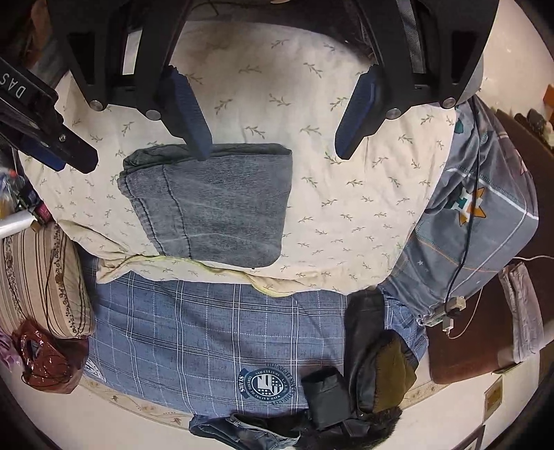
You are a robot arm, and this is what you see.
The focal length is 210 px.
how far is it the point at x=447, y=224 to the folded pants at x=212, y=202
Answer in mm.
That's roughly 464 mm.
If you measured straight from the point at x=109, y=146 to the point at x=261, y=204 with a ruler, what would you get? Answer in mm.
I get 257 mm.
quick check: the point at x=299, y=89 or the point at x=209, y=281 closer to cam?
Pretty sure it's the point at x=299, y=89.
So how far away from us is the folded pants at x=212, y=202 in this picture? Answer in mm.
The camera is 258 mm from the folded pants at x=212, y=202.
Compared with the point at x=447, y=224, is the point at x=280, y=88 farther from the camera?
No.
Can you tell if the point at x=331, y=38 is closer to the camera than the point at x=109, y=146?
Yes.
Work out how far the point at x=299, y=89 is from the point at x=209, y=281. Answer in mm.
Straight line: 492 mm.
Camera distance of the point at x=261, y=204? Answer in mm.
Roughly 272 mm.
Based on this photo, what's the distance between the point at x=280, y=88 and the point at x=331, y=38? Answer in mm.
92 mm
